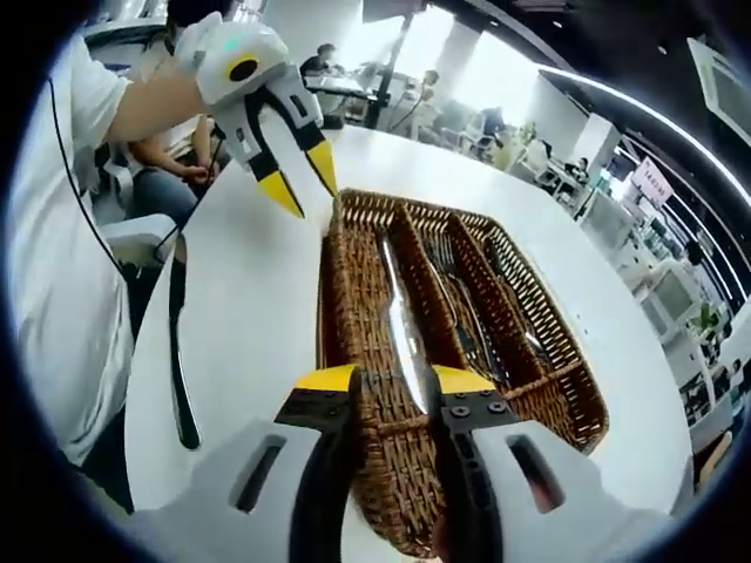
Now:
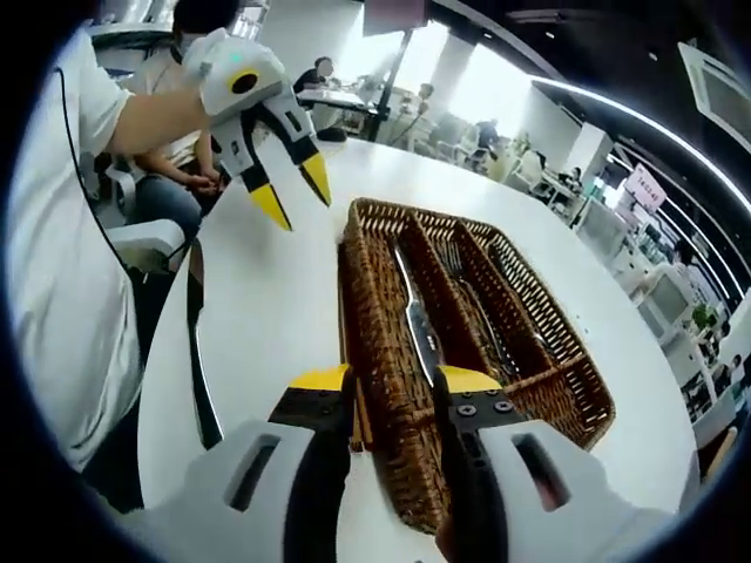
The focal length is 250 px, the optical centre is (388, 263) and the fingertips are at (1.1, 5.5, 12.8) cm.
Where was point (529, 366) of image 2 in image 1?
[520, 372]
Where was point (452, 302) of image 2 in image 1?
[437, 301]
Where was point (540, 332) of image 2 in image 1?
[535, 333]
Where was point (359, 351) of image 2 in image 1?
[335, 355]
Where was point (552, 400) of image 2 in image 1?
[542, 409]
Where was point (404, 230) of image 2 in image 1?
[394, 222]
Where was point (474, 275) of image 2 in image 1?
[467, 270]
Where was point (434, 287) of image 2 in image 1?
[421, 284]
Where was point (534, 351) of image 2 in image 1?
[526, 356]
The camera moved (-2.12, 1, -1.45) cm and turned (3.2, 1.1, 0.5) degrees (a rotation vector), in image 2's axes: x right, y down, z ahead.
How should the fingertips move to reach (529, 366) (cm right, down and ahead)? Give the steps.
Match in image 1: (520, 372)
Lens distortion: large, but it mostly cancels out here
Without the rotation = (520, 372) rotated by (-3.2, -1.1, -0.5) degrees = (518, 387)
Shift in y = 387 - 366 = 21 px
Pixels from centre = 387 - 263 = 124 px
Depth = (focal length * move down - pixels from centre * move ahead) / shift = (250 * 1 - 124 * (-1.45)) / 21 = (250 - (-179.8)) / 21 = 429.8 / 21 = 20.5 cm
Right of the camera ~ 14.1 cm
Down from the camera ~ 10.3 cm
From the fingertips = (right, down, depth) - fingertips = (14.1, 10.3, 20.5) - (1.1, 5.5, 12.8) = (13.0, 4.8, 7.7) cm
Would closing now pinch that exact spot? no
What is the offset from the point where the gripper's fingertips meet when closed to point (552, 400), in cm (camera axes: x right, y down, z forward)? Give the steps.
Match in image 1: (542, 409)
Lens distortion: large, but it mostly cancels out here
Without the rotation = (542, 409) rotated by (-3.2, -1.1, -0.5) degrees = (542, 425)
Shift in y = 425 - 400 = 25 px
Pixels from centre = 425 - 263 = 162 px
Depth = (focal length * move down - pixels from centre * move ahead) / shift = (250 * 1 - 162 * (-1.45)) / 25 = (250 - (-234.9)) / 25 = 484.9 / 25 = 19.4 cm
Right of the camera ~ 17.5 cm
Down from the camera ~ 14.7 cm
From the fingertips = (right, down, depth) - fingertips = (17.5, 14.7, 19.4) - (1.1, 5.5, 12.8) = (16.4, 9.2, 6.6) cm
Would closing now pinch that exact spot? no
